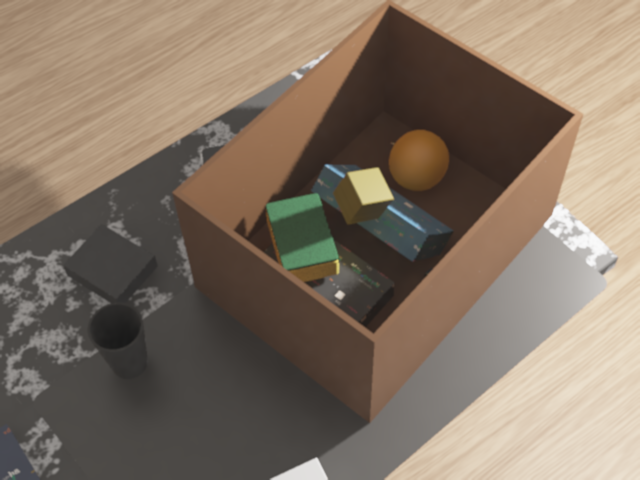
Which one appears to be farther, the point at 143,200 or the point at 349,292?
the point at 143,200

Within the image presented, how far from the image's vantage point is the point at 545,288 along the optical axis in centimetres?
138.9

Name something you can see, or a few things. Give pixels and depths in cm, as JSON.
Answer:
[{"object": "cup", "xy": [117, 334], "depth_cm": 132.2}, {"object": "sponge", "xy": [302, 237], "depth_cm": 133.6}]

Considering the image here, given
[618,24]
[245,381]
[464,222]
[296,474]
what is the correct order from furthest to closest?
[618,24] → [464,222] → [245,381] → [296,474]

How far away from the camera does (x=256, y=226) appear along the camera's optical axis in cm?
142.8

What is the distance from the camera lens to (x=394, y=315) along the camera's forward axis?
112.3 centimetres

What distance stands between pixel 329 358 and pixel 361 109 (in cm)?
41.2

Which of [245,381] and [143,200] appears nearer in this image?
[245,381]

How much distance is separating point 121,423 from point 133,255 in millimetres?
228

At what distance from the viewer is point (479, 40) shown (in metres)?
2.45

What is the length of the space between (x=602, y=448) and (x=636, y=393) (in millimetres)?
133

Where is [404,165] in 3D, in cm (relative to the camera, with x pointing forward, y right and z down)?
(141.5, 11.4, -10.0)

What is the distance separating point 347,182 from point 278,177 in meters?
0.13

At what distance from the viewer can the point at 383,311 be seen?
137.1 centimetres

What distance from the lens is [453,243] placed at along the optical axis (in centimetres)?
142.5

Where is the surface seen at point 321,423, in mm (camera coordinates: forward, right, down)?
(1293, 2, 226)

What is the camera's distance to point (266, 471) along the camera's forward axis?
4.138 feet

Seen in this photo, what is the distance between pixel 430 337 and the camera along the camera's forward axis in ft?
4.23
